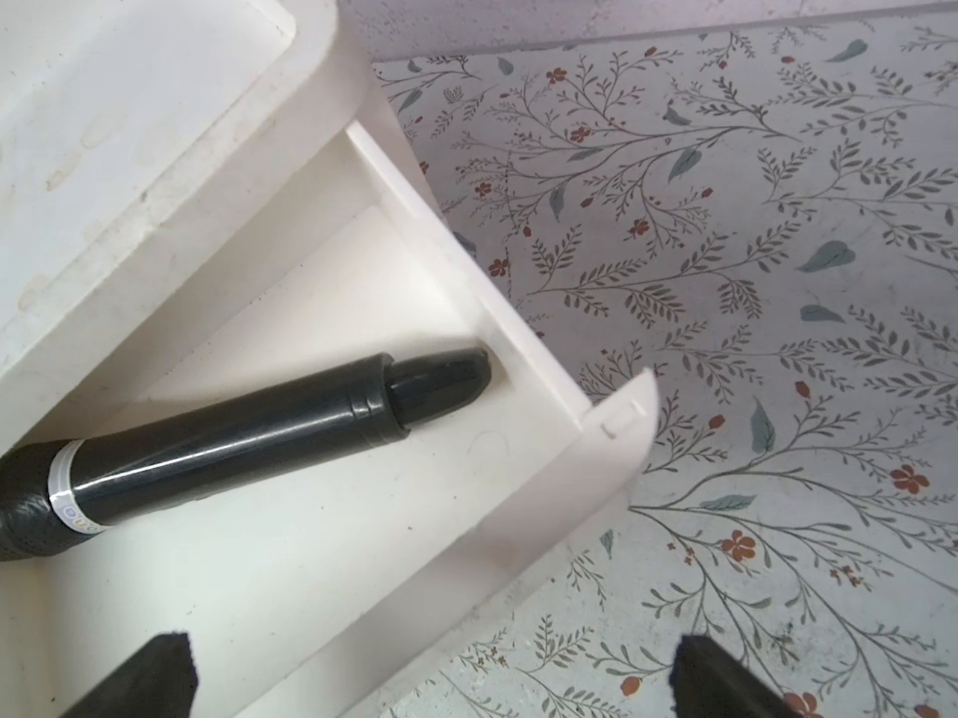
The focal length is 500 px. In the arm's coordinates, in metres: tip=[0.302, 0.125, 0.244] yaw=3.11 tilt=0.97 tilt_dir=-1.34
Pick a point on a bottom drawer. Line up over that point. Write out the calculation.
Bottom drawer: at (316, 575)
Going straight down, the gripper lands at: (575, 656)
Offset right in the image: about -0.074 m
Offset up in the image: about 0.026 m
Image right, in the arm's axes = (cos(yaw), sin(yaw)) = (cos(3.11), sin(3.11)) = (-1.000, 0.032)
Image up, in the arm's axes = (-sin(yaw), cos(yaw)) = (-0.032, -1.000)
Move = offset right * image right + offset up * image up = -0.074 * (-1.000, 0.032) + 0.026 * (-0.032, -1.000) = (0.073, -0.028) m
Target = tip + move = (0.302, 0.125) + (0.073, -0.028) = (0.375, 0.097) m
Distance to move = sqrt(0.073^2 + (-0.028)^2) = 0.078 m
Lined up before moving (within 0.02 m)? 0.078 >= 0.02, so no
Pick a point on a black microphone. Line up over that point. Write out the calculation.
Black microphone: at (57, 492)
Going straight down, the gripper lands at: (575, 656)
Offset right in the image: about -0.165 m
Offset up in the image: about 0.052 m
Image right, in the arm's axes = (cos(yaw), sin(yaw)) = (cos(3.11), sin(3.11)) = (-1.000, 0.032)
Image up, in the arm's axes = (-sin(yaw), cos(yaw)) = (-0.032, -1.000)
Move = offset right * image right + offset up * image up = -0.165 * (-1.000, 0.032) + 0.052 * (-0.032, -1.000) = (0.163, -0.057) m
Target = tip + move = (0.302, 0.125) + (0.163, -0.057) = (0.465, 0.068) m
Distance to move = sqrt(0.163^2 + (-0.057)^2) = 0.173 m
Lined up before moving (within 0.02 m)? 0.173 >= 0.02, so no
